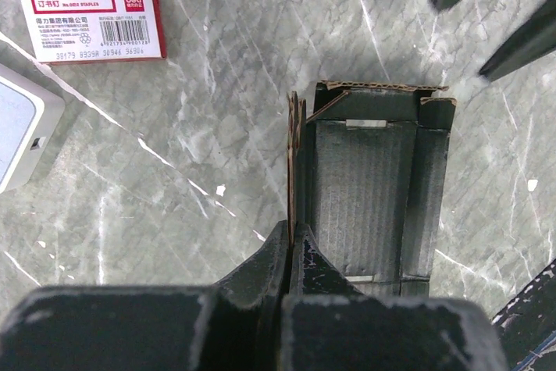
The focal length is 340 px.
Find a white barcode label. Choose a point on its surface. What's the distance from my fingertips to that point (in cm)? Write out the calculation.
Where the fingertips would meet: at (295, 229), depth: about 14.9 cm
White barcode label: at (126, 31), depth: about 19.2 cm
Ahead = object depth - fingertip depth = 19.2 - 14.9 = 4.3 cm
Right of the fingertips: about -9.9 cm
Down from the fingertips: about -10.8 cm
Distance = sqrt(ahead^2 + right^2 + down^2) = sqrt(4.3^2 + (-9.9)^2 + (-10.8)^2) = 15.3 cm
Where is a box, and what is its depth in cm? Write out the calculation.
Position in the image: (94, 30)
Edge pixels: (29, 32), (162, 32)
Size in pixels = 162 - 29 = 133 px
Actual size: about 7.1 cm
Distance from the camera = focal length * actual size / size in pixels = 340 * 7.1 / 133 = 18.2 cm
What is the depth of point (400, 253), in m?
0.261
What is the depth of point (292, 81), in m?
0.225
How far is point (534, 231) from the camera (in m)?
0.282
